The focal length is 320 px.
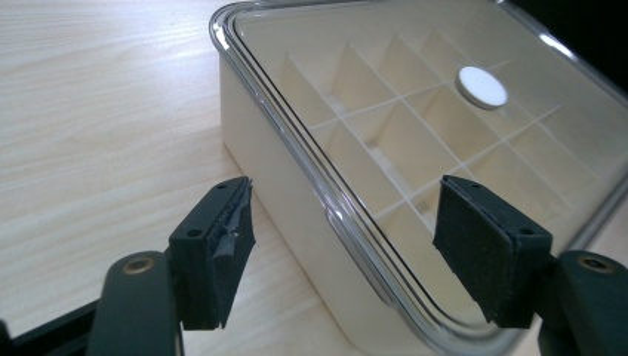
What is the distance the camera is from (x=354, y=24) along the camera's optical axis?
0.781 ft

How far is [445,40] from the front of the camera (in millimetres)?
305

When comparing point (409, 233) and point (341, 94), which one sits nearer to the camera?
point (409, 233)

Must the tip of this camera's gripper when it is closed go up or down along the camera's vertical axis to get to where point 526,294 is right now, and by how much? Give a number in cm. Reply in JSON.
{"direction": "down", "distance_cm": 1.8}

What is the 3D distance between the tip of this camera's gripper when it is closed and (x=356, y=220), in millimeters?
13

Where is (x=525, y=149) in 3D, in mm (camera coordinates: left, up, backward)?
(-173, 24, -261)

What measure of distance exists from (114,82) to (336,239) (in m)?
0.201

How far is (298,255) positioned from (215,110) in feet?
0.418

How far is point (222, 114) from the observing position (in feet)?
0.662

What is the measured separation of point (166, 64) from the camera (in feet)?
0.824

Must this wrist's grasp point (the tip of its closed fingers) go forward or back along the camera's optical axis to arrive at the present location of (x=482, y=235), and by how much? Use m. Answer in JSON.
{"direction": "back", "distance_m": 0.035}

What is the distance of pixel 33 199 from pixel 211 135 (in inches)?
4.10

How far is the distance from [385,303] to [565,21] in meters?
0.425

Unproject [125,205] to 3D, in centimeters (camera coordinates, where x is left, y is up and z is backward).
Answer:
(10.8, -1.6, -18.3)

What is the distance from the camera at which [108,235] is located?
0.173m

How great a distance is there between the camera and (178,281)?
0.069m

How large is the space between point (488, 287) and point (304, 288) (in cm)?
12.5

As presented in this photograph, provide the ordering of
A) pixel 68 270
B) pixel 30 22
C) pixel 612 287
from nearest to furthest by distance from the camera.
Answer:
pixel 612 287 → pixel 68 270 → pixel 30 22

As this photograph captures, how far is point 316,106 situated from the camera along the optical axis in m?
0.213

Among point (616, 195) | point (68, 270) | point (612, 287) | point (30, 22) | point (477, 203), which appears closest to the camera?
point (612, 287)

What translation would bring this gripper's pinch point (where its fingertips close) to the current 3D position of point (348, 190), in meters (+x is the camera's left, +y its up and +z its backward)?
(-0.004, 0.003, -0.014)

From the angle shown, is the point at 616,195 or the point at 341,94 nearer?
the point at 616,195

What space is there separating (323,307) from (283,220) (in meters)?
0.055

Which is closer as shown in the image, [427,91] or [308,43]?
[308,43]

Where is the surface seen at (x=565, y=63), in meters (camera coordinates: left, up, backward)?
(-0.222, 0.102, -0.282)

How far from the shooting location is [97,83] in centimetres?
22.3

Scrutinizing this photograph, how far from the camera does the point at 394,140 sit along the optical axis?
0.243m
